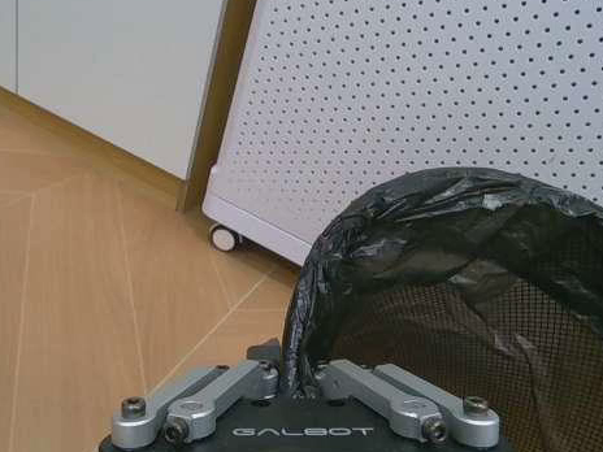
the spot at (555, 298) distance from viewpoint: 26.2 cm
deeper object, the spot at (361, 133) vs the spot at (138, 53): the spot at (138, 53)
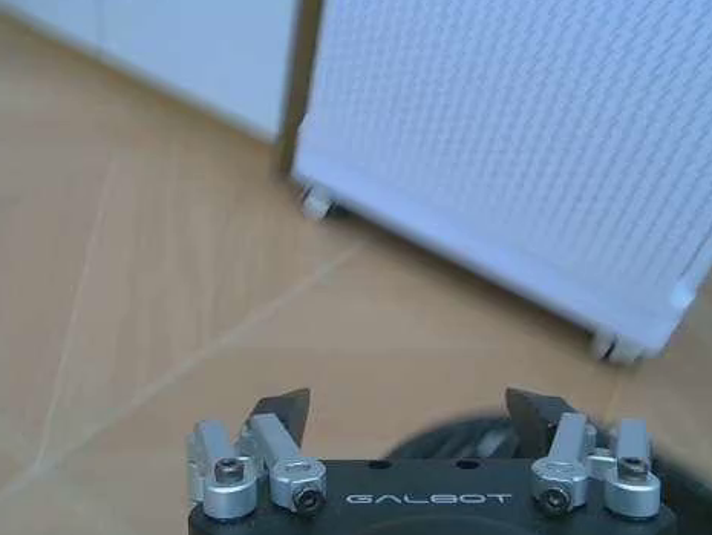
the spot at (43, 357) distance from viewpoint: 59.5 cm
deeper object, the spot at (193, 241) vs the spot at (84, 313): the spot at (193, 241)
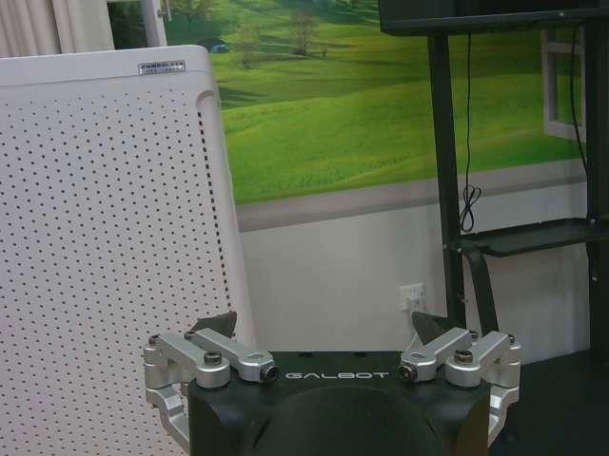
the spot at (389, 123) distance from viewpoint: 115.0 cm
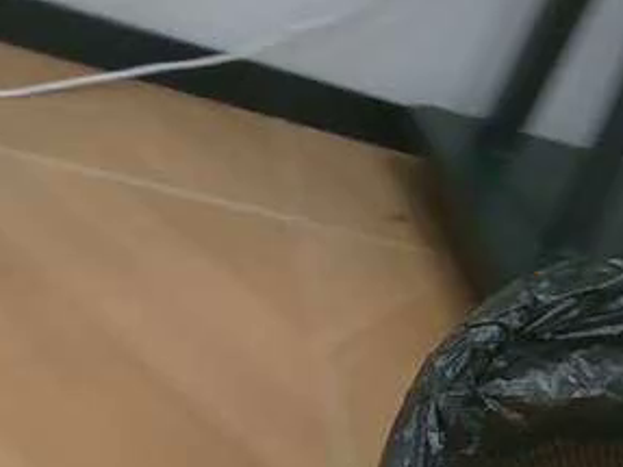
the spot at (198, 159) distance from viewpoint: 91.7 cm
